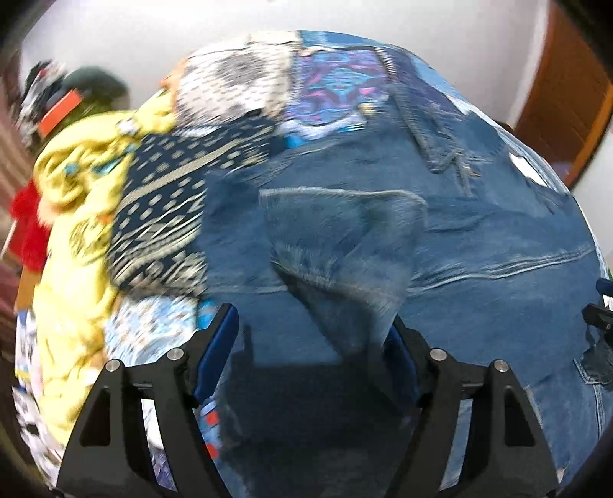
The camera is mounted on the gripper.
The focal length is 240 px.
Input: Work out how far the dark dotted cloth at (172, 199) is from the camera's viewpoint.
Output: In this image, the depth of the dark dotted cloth at (172, 199) is roughly 8.4 in.
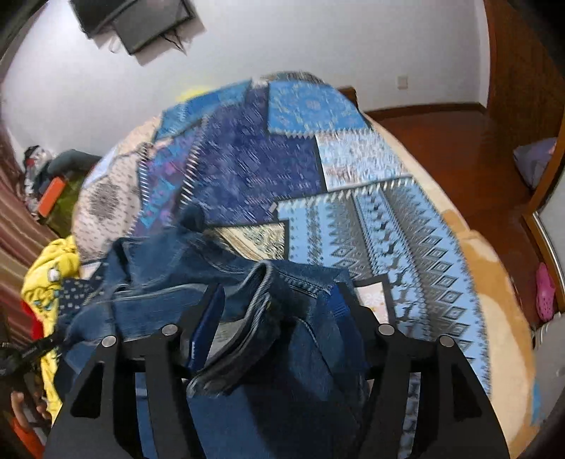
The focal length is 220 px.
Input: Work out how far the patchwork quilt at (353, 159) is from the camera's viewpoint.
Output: In this image, the depth of the patchwork quilt at (353, 159) is roughly 12.2 in.
